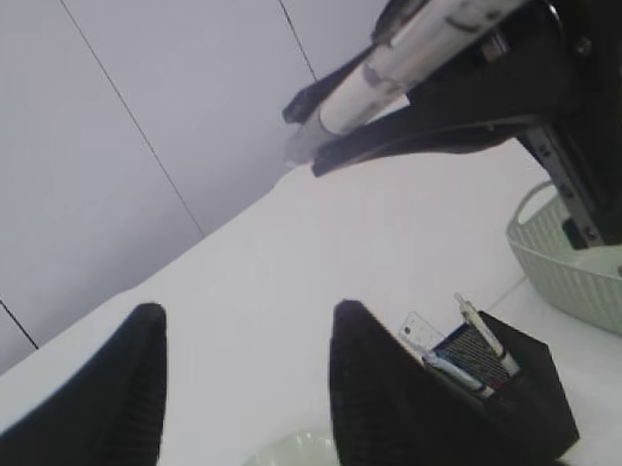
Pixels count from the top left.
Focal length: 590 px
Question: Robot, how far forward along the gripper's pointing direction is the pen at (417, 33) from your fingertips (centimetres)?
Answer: Still 3 centimetres.

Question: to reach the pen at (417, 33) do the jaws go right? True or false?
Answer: True

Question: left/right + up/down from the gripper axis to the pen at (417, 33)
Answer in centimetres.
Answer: Move the gripper 4 centimetres right and 6 centimetres up.

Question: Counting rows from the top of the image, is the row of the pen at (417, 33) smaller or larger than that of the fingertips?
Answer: The row number is smaller for the pen at (417, 33).

